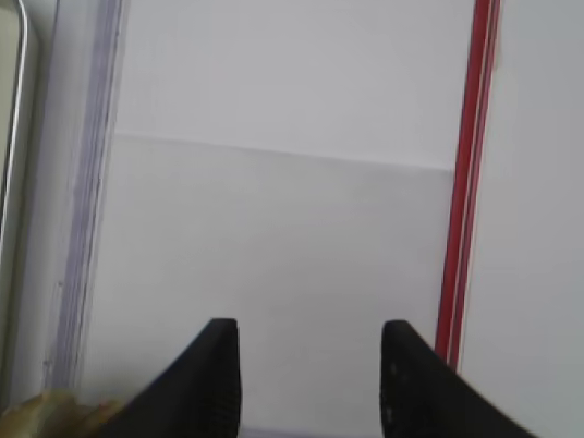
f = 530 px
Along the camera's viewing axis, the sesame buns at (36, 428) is 0.166 meters out.
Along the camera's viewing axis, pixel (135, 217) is 0.237 meters out.
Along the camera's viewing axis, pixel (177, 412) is 0.080 meters out.
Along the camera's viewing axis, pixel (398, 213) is 0.230 meters out.
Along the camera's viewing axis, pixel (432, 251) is 0.229 meters out.
